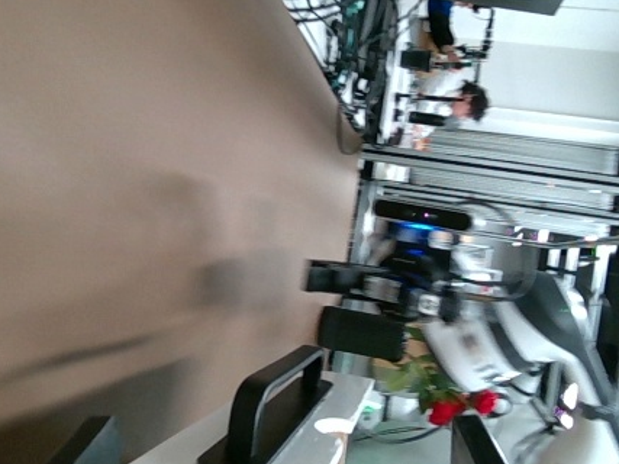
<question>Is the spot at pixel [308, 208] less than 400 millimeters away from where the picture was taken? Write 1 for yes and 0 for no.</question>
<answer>0</answer>
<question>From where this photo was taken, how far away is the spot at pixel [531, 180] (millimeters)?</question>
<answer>1418 millimeters</answer>
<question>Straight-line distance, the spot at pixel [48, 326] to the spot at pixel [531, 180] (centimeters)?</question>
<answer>130.8 centimeters</answer>
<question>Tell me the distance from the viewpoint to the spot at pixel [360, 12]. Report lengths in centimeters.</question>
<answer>102.3 centimeters</answer>
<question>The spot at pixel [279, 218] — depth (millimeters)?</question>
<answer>828 millimeters</answer>
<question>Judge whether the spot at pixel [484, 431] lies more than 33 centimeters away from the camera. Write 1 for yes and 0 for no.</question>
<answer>0</answer>
